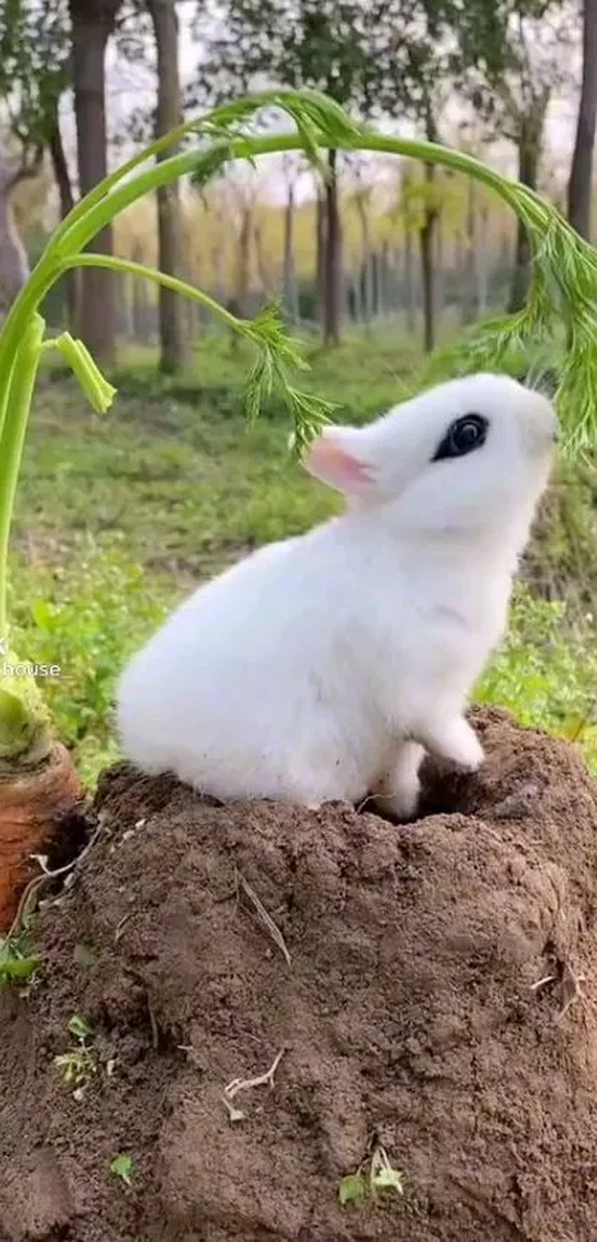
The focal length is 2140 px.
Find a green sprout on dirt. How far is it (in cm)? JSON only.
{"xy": [79, 1057], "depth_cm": 60.9}
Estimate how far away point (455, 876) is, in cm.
59.2
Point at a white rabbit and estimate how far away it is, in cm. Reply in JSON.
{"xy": [354, 612], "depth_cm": 62.0}
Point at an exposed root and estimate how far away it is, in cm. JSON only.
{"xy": [249, 1087], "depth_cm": 58.2}
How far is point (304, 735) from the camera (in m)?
0.62
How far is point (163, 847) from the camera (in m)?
0.62
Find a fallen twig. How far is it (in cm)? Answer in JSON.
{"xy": [262, 915], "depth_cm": 59.6}
